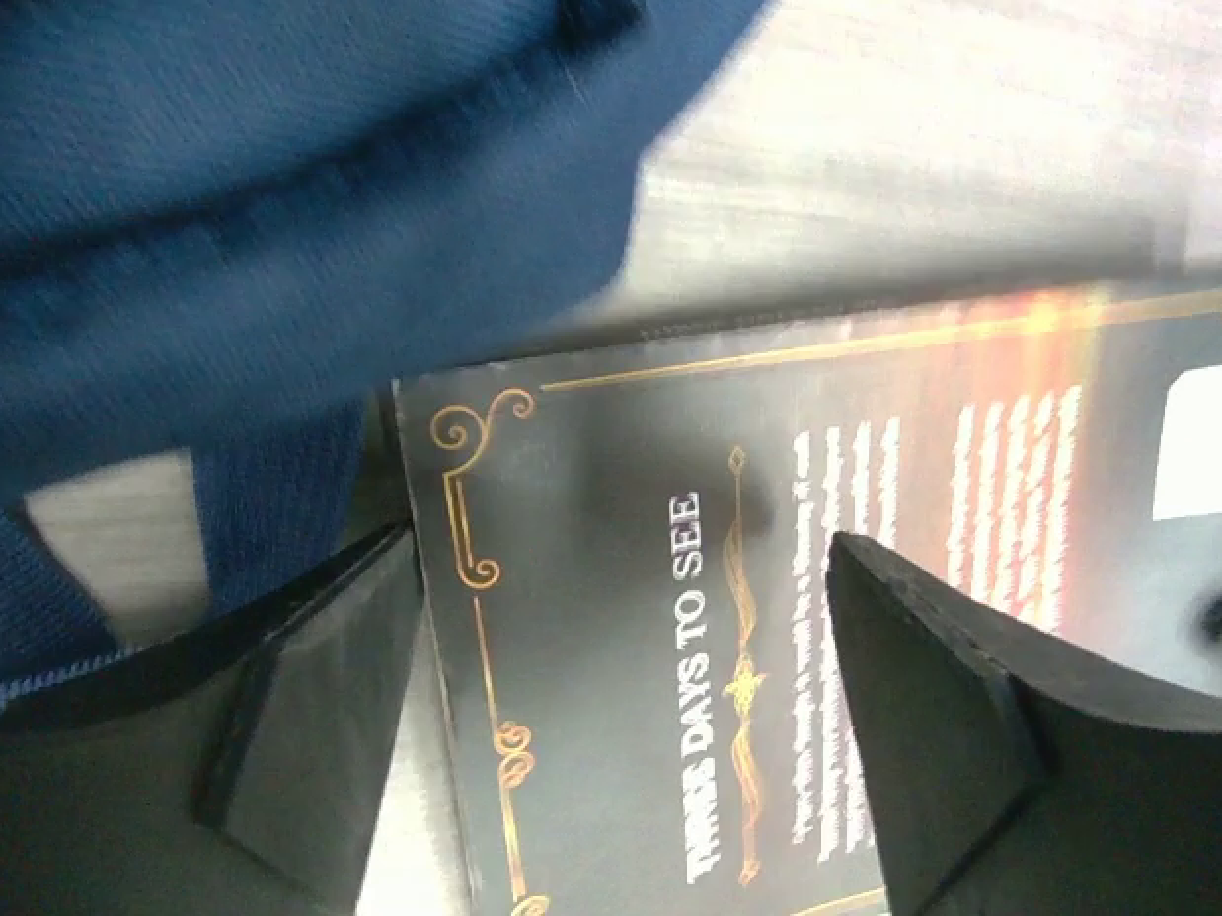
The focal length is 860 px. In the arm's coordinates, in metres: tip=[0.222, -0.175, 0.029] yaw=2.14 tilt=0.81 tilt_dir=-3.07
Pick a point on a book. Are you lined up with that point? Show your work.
Book: pixel (1084, 437)
Going straight down, the gripper lands at: (600, 535)
Error right in the image ≈ 0.116 m
Error up in the image ≈ 0.011 m
Image right, in the arm's axes = (cos(yaw), sin(yaw)) = (cos(2.14), sin(2.14)) = (-0.539, 0.842)
Image up, in the arm's axes = (-sin(yaw), cos(yaw)) = (-0.842, -0.539)
Move = error right · image right + error up · image up = 0.116 · (-0.539, 0.842) + 0.011 · (-0.842, -0.539) = (-0.072, 0.092) m
New position = tip + move = (0.222, -0.175) + (-0.072, 0.092) = (0.150, -0.083) m
Distance to move = √((-0.072)² + 0.092²) = 0.117 m
Lined up (within 0.02 m)? 0.117 ≥ 0.02, so no
